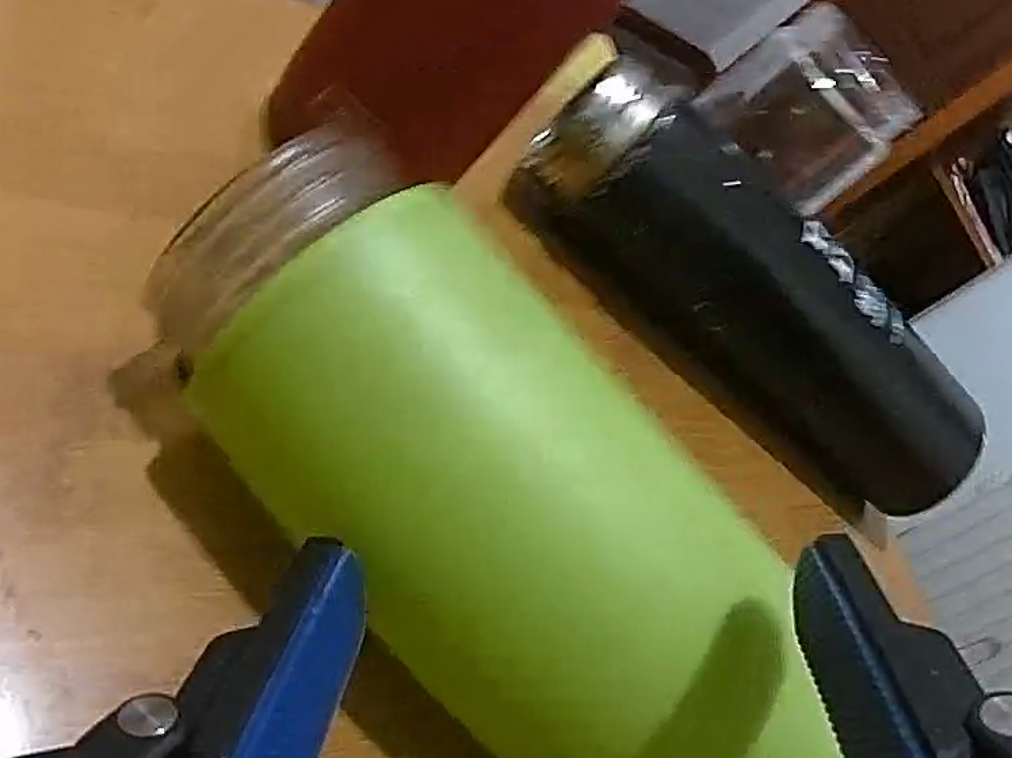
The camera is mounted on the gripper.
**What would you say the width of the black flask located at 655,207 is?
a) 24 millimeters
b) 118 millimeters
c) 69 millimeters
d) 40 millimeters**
c

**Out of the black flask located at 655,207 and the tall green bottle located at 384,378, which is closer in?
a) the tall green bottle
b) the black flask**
a

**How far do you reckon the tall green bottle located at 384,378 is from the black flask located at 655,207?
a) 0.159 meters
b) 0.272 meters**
a

